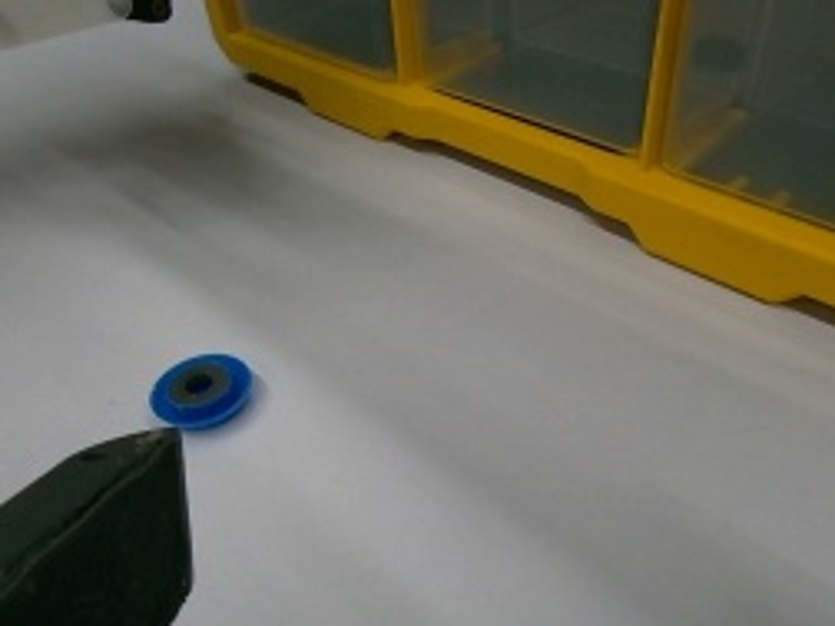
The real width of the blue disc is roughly 3 centimeters.
